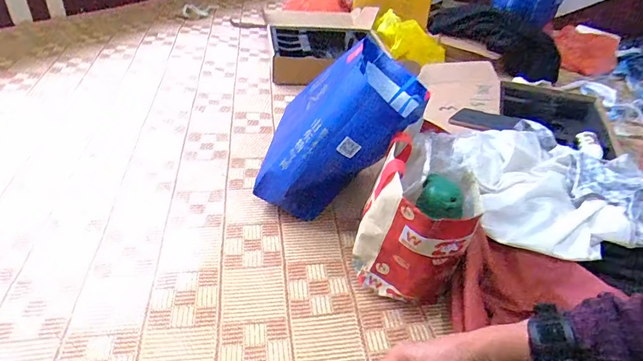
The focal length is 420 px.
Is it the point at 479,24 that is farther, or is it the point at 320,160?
the point at 479,24

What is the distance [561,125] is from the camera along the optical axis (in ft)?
3.574

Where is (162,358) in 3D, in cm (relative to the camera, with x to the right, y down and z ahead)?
(-21.7, 24.4, 57.5)

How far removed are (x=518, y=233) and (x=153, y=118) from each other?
2.781 feet

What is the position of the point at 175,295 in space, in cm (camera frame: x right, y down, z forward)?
(-22.7, 17.9, 65.7)

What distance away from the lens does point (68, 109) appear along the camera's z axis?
1052 mm

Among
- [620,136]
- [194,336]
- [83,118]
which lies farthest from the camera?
[620,136]

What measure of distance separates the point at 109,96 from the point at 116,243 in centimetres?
54.9

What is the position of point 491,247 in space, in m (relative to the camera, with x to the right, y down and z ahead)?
(0.265, 0.105, 0.656)

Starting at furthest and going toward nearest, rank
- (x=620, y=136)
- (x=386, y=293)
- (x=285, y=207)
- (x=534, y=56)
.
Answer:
(x=534, y=56)
(x=620, y=136)
(x=285, y=207)
(x=386, y=293)

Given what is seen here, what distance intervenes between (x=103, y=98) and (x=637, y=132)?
4.708 feet

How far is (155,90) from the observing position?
3.786ft

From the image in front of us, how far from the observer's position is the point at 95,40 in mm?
1357

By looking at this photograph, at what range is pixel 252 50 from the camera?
55.92 inches

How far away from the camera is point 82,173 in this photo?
86.0 cm

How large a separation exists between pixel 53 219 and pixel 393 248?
1.988 feet

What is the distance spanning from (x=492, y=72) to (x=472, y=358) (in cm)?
99.9

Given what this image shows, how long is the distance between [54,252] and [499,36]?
1446 millimetres

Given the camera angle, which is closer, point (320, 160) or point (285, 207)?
point (320, 160)

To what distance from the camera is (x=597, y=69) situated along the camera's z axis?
1.465m

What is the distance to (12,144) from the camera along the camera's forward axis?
919mm

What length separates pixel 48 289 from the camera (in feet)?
2.120

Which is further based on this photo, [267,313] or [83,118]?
[83,118]
